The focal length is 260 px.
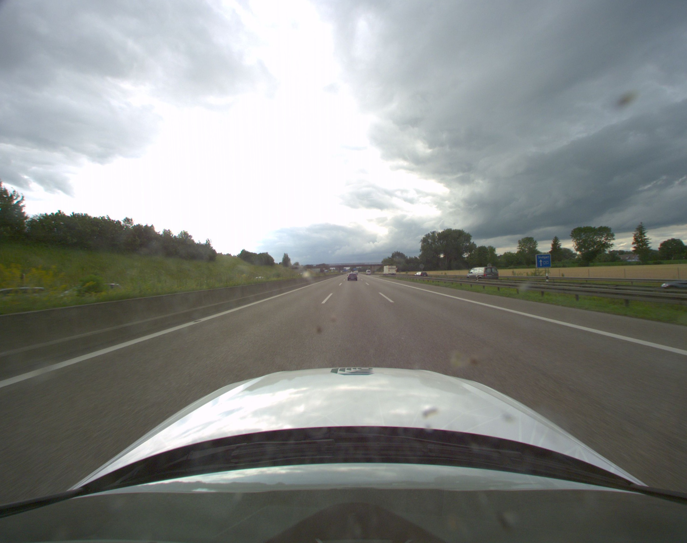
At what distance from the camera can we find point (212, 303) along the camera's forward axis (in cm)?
1068

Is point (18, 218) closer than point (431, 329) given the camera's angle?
No

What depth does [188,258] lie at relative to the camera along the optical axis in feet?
209

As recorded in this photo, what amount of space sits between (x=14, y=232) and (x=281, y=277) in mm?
35759

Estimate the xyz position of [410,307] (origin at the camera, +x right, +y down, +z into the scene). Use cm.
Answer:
(265, 158, 1095)

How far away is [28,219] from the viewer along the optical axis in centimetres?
3311

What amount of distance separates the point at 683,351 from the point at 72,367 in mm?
10883

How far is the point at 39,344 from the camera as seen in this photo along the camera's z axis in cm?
474

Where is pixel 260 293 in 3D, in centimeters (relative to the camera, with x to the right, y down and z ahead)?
(-556, 145, 1630)

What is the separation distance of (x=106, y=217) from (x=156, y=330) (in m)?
54.1

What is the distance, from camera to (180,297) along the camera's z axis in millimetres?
8792

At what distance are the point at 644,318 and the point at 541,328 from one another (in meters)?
4.04

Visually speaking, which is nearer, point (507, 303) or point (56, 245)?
point (507, 303)

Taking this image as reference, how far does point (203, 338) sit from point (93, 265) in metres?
44.9

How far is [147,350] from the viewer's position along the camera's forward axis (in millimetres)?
5351

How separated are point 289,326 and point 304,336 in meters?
1.44

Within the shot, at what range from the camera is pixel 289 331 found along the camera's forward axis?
679cm

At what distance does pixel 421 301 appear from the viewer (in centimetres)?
1305

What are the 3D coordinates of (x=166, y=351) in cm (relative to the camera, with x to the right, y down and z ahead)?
(-370, 164, 523)

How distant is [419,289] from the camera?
21506mm

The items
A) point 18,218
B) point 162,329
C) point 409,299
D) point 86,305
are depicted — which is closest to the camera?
point 86,305

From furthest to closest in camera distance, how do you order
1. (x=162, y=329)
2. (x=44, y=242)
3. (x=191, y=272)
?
1. (x=191, y=272)
2. (x=44, y=242)
3. (x=162, y=329)

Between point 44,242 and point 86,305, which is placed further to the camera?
point 44,242
